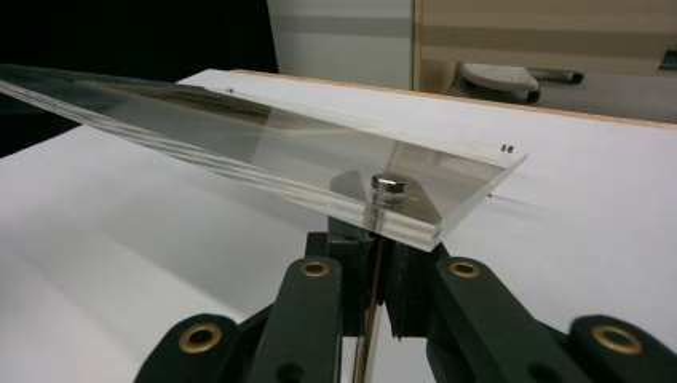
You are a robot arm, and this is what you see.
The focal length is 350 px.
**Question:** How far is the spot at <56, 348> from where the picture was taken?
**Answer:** 21.9 cm.

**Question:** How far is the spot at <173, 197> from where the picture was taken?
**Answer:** 34.0 cm.

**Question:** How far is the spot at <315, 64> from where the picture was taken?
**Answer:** 155.1 cm.

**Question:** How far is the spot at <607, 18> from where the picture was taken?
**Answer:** 106.2 cm.

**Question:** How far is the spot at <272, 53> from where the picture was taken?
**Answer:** 147.7 cm.

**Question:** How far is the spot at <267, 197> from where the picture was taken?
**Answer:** 32.3 cm.

